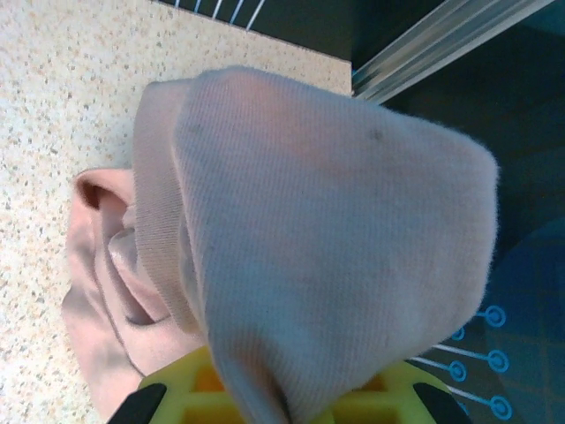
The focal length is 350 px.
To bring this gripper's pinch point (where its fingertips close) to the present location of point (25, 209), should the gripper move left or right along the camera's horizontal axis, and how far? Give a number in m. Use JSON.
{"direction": "left", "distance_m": 0.201}

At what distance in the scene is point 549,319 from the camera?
254 mm

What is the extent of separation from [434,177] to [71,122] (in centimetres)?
31.0

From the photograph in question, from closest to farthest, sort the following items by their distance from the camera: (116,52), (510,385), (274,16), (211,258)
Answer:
(211,258) < (510,385) < (116,52) < (274,16)

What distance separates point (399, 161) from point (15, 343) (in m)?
0.306

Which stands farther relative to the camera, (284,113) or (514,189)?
(514,189)

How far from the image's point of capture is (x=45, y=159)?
0.896 ft

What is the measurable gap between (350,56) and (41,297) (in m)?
0.396

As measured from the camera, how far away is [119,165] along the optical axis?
296mm

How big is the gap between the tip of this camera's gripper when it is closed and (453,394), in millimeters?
306

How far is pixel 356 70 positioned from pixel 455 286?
16.57 inches

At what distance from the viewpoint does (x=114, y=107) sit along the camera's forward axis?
0.300 meters

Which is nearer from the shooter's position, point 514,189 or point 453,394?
point 514,189

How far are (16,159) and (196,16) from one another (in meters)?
0.212

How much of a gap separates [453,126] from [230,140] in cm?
34.0

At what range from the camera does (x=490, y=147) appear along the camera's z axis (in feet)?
1.009

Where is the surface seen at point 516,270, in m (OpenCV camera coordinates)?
(0.189, 0.045, 0.278)

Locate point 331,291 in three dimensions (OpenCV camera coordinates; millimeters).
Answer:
(8, 13, 57)

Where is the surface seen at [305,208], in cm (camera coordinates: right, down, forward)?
(0.4, -0.1, 6.2)

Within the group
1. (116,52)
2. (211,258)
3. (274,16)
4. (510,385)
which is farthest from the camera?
(274,16)

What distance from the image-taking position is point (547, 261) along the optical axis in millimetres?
259

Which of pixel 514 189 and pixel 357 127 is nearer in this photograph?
pixel 357 127

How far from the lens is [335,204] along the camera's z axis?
0.202ft

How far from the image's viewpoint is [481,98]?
12.51 inches

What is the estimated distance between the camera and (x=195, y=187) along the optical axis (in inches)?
2.45

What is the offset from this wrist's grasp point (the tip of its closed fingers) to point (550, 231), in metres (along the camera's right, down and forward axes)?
(0.201, -0.022, 0.166)

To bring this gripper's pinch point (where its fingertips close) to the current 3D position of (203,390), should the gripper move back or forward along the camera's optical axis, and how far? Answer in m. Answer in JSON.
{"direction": "back", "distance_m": 0.030}
